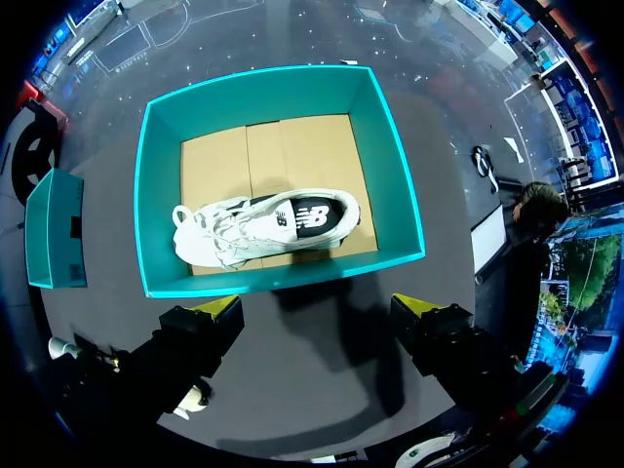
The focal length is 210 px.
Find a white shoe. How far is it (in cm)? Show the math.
Position in the image: (264, 222)
Endpoints: (263, 197), (270, 256)
Size in pixels = √((270 - 263)² + (256 - 197)²) = 59 px
True size ≈ 7.7 cm
Depth = focal length · true size / size in pixels = 210 · 7.7 / 59 = 27.4 cm
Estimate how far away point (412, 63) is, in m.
1.411
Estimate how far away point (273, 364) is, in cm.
32.8
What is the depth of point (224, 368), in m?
0.314
